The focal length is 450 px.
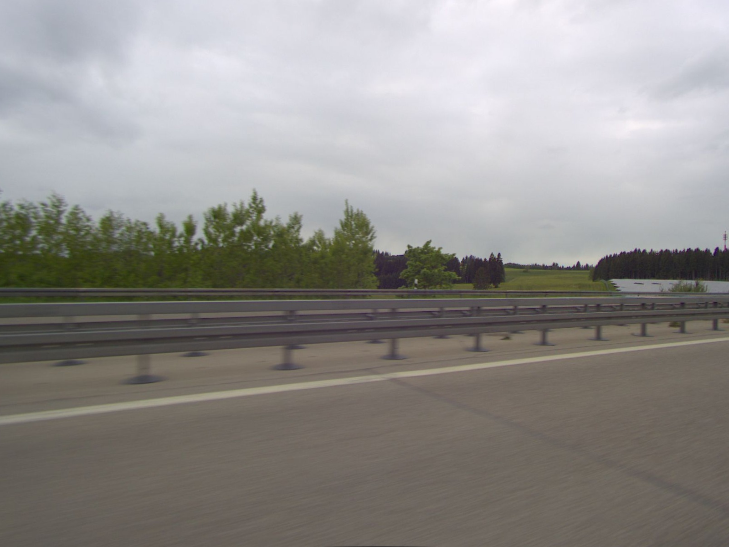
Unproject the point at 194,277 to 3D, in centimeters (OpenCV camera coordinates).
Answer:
(-908, 20, 2437)

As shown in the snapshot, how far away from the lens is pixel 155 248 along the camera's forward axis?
2435 cm

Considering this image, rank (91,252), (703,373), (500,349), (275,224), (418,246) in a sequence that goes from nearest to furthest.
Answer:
(703,373)
(500,349)
(91,252)
(275,224)
(418,246)

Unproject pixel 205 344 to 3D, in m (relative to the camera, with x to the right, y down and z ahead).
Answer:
(-2.14, 0.93, 6.15)

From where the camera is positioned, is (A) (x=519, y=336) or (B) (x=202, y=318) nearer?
(B) (x=202, y=318)

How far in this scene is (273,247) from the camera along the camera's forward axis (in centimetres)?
2793

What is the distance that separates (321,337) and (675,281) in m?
62.5

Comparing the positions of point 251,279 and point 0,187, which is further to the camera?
point 251,279

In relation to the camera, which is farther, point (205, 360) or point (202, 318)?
point (202, 318)

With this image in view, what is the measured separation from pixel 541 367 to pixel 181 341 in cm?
545

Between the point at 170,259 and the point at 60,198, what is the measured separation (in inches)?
227

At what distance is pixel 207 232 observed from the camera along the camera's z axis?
25459 mm

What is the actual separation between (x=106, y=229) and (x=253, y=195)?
842cm

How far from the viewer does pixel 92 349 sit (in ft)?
18.2

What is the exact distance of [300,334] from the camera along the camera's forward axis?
693 centimetres

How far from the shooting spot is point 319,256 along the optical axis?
2964 cm

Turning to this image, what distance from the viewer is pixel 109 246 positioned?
24356 millimetres

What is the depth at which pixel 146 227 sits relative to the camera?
25042mm

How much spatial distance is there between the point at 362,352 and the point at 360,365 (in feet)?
4.94

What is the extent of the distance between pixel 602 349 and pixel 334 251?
71.3 ft

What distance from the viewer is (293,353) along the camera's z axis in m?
8.63

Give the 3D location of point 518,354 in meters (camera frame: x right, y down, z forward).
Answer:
(2.90, 1.46, 8.33)

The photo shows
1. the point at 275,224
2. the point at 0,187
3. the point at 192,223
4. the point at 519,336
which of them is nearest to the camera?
the point at 519,336
